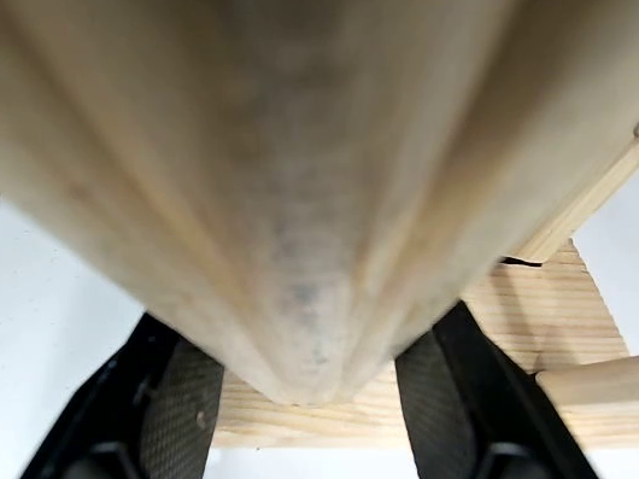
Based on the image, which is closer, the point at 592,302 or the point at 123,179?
the point at 123,179

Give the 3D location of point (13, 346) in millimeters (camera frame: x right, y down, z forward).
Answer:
(-158, 56, 188)

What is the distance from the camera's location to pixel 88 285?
0.210 metres

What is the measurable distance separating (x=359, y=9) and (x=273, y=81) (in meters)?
0.010

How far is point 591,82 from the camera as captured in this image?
4.2 cm

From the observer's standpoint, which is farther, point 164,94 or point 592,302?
point 592,302

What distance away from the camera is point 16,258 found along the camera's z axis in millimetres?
218

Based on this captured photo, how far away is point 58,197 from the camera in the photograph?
4.9cm

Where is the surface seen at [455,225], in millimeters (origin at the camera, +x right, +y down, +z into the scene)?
(20, -2, 53)

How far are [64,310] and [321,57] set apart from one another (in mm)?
223

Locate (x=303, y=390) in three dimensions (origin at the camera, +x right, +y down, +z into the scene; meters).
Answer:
(-0.004, 0.037, 0.087)

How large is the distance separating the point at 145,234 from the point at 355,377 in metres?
0.057

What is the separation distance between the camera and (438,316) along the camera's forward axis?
71 mm

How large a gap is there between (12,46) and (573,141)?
0.215ft

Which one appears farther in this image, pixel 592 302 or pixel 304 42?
pixel 592 302

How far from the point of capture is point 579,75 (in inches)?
1.62

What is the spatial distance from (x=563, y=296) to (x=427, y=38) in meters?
0.208

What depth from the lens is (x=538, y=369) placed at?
0.176 meters

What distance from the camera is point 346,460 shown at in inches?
6.40

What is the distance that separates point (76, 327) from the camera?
7.68 inches

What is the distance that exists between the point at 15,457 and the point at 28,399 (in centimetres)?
2.6
